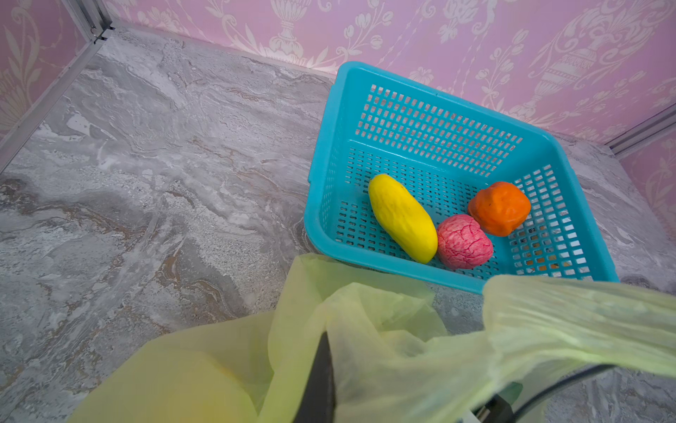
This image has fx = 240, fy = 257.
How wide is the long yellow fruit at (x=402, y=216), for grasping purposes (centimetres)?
I'd estimate 5.3 cm.
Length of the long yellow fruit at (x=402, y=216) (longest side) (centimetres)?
12.0 cm, roughly.
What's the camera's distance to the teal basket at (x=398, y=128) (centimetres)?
Close to 38.3 cm.
